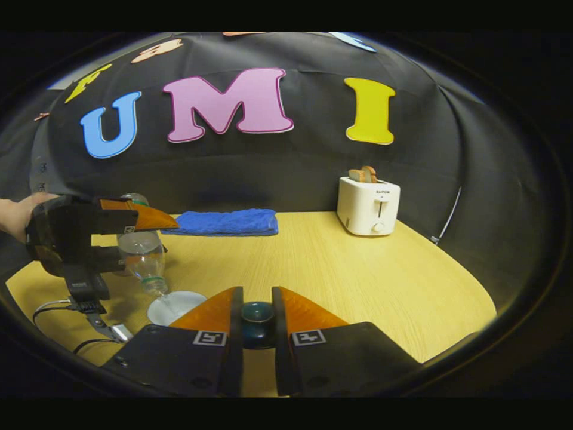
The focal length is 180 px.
- Is the table at (350,275) or the spot at (258,319) the nearer one? Tell me briefly.
- The spot at (258,319).
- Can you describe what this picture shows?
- A fisheye view shows a gripper over a light wooden table with a white toaster, a folded blue towel, a clear bottle and a pale round dish, while a second hand-held gripper reaches in from the left and colorful letters hang on a black backdrop.
- How far back from the lens is the toaster at (368,205)? Tell me briefly.
- Around 40.6 cm.
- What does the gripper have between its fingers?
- It has a small, round, dark teal object between its orange-tipped fingers.
- Find the distance between the blue towel at (225,222) and the camera. Tell me briefly.
- Somewhere near 48.4 cm.
- Which of point (197,358) and point (348,232) is at the greater distance from the camera? Tell me briefly.
- I think point (348,232).
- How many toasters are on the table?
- There is one toaster on the table.
